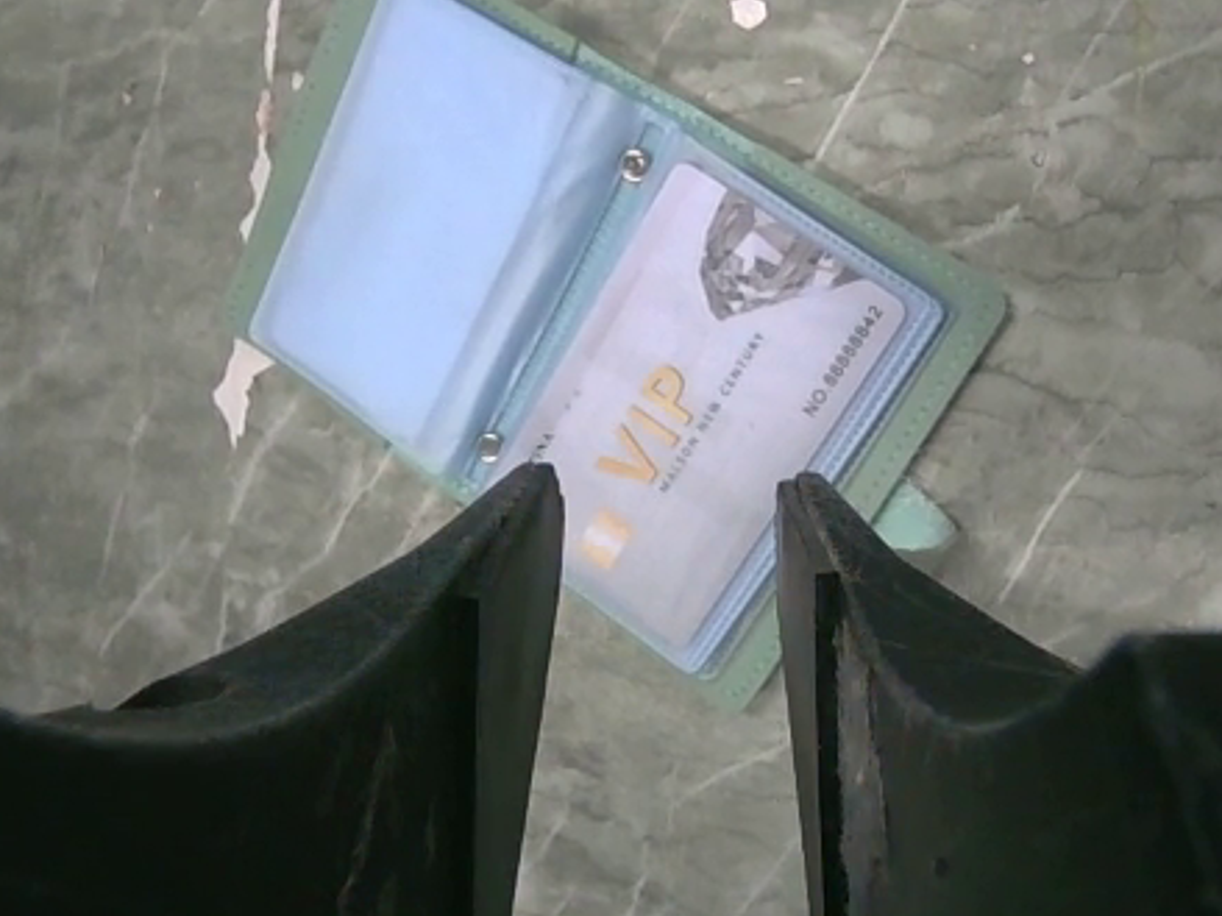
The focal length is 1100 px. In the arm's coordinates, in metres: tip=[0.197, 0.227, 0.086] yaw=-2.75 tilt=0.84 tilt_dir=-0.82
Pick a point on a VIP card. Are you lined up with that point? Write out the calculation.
VIP card: at (741, 393)
Where the gripper would land if lowered straight down: (825, 410)
Gap right in the picture ≈ -0.017 m
Gap up in the picture ≈ 0.003 m
Picture right, in the arm's axes = (cos(yaw), sin(yaw)) = (cos(-2.75), sin(-2.75)) = (-0.924, -0.382)
Picture up, in the arm's axes = (-sin(yaw), cos(yaw)) = (0.382, -0.924)
Move = gap right × picture right + gap up × picture up = -0.017 × (-0.924, -0.382) + 0.003 × (0.382, -0.924) = (0.017, 0.004) m
Target = tip + move = (0.197, 0.227) + (0.017, 0.004) = (0.214, 0.231) m
Distance to move = √(0.017² + 0.004²) = 0.017 m
Lined up (within 0.02 m)? 0.017 < 0.02, so yes
